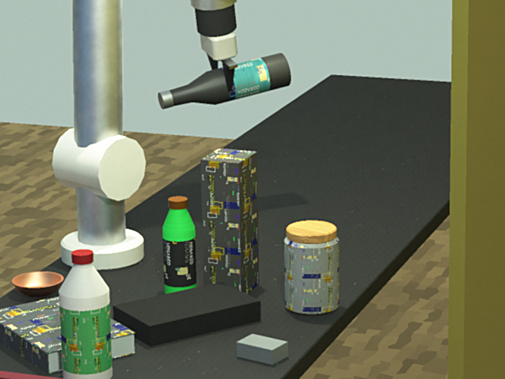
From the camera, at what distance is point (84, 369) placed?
2597 mm

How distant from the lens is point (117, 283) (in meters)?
3.02

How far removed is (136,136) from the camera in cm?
774.0

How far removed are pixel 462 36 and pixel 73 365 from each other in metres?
0.73

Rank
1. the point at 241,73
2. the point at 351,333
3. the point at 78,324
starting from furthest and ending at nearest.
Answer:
the point at 351,333 → the point at 241,73 → the point at 78,324

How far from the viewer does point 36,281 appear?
3005 mm

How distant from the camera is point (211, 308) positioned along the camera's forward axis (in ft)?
9.19

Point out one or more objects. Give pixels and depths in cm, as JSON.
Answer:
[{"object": "box", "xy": [187, 313], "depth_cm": 278.3}, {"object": "block", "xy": [262, 349], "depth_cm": 266.6}]

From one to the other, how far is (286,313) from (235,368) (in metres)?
0.24

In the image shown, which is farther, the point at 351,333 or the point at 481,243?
the point at 351,333

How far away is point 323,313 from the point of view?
2.85 meters

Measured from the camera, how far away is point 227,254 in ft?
9.61

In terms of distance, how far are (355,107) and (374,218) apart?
84.2 cm

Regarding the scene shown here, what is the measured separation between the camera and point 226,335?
9.121 feet

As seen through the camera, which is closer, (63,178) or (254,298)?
(254,298)

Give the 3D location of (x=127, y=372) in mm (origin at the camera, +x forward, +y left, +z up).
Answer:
(2647, 175, -255)

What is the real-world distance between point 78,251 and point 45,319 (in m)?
0.22

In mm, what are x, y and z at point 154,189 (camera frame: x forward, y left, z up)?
(6960, 361, -1)
